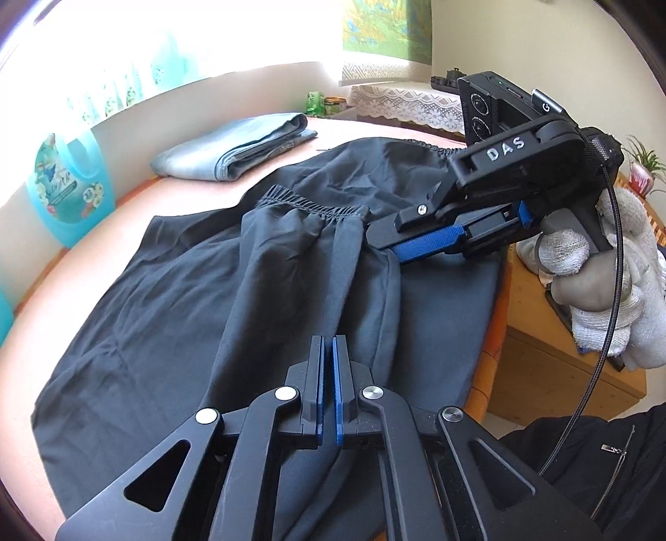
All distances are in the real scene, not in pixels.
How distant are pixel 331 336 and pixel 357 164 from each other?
0.684 ft

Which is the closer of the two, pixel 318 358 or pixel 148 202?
pixel 318 358

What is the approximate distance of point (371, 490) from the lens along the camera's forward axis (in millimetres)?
86

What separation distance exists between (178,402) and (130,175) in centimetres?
52.2

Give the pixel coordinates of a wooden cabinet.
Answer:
(554, 366)

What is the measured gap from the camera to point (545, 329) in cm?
41.6

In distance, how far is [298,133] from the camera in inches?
17.60

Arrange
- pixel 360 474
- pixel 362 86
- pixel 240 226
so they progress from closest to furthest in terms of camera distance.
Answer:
pixel 360 474
pixel 240 226
pixel 362 86

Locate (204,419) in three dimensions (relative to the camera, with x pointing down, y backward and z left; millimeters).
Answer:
(43, -62, 37)

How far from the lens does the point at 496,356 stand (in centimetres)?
14.0

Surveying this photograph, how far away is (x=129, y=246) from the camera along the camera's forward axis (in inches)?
10.06

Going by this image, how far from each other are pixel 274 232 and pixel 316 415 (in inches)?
5.39

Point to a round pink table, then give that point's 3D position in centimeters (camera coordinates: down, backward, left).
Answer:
[137,200], at (-13.7, -35.7, 34.5)

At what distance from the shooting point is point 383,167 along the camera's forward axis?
254 mm

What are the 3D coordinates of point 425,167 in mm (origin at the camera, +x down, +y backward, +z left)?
(-124, -260, -111)

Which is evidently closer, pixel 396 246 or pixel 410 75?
pixel 396 246

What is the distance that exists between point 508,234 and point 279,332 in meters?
0.168

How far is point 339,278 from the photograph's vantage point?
16.7 centimetres

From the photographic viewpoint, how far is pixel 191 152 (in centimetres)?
40.0
